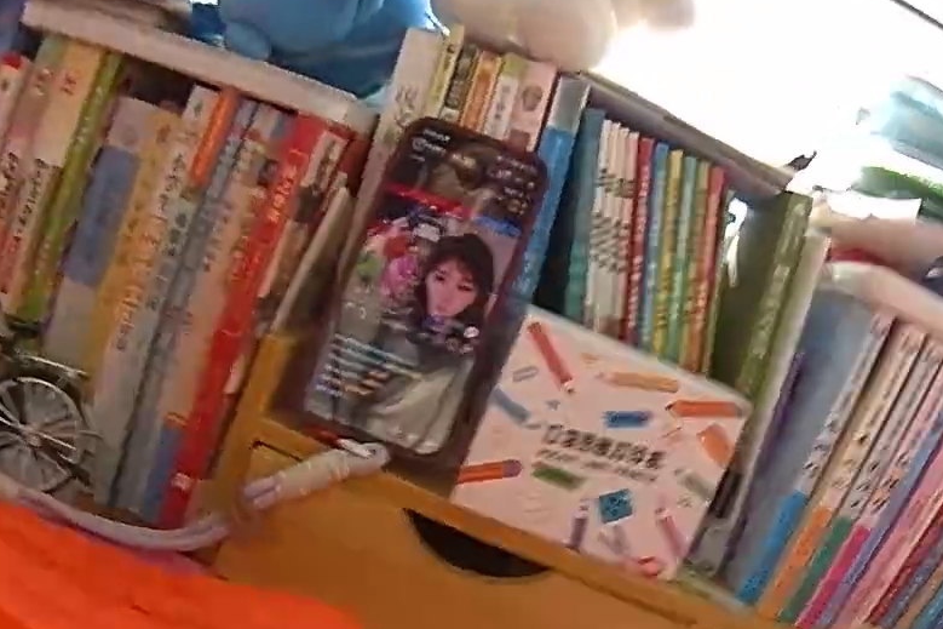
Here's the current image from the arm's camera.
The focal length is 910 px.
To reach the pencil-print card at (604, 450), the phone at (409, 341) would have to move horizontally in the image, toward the right.
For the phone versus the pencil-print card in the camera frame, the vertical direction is up.
